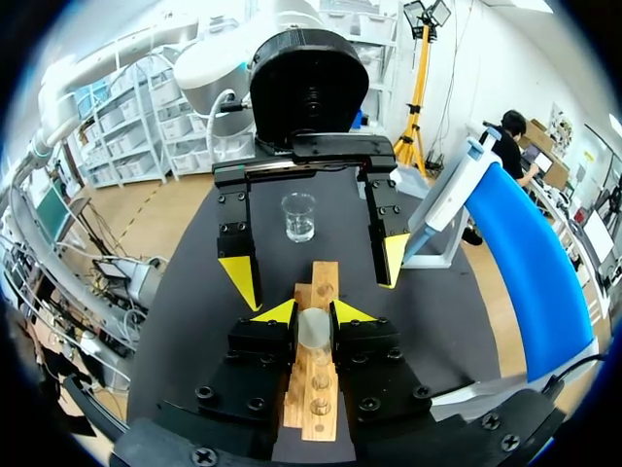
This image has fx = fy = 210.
- How far back from the lens is the spot at pixel (164, 256)?
- Approximately 130.4 cm.
- Determine whether the rack seen at (316, 380) or the spot at pixel (471, 111) is closer to the camera.
- Should be the rack seen at (316, 380).
- Please estimate how far the pale pipette seen at (442, 208) lies from the spot at pixel (404, 115).
- Straight line: 222.4 cm.
- Where along the depth axis is the pale pipette seen at (442, 208), counting from the camera?
- Roughly 20.6 cm.
- Say the depth of the spot at pixel (298, 152).
- 12.8 cm or so.
